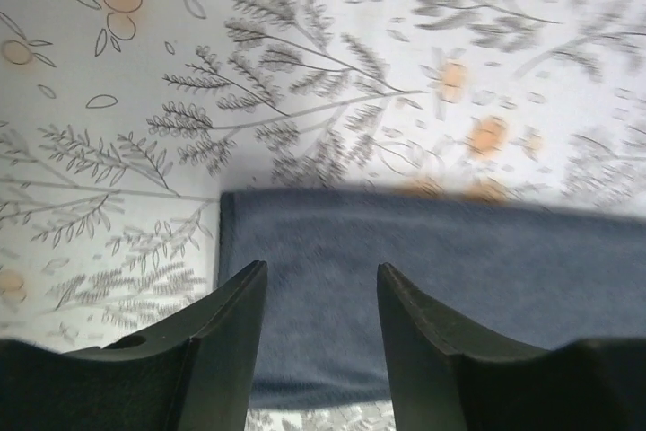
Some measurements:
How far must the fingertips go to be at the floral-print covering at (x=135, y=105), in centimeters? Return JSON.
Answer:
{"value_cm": 9.9}
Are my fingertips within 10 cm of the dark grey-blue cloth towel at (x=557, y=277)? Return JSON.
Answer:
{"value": false}
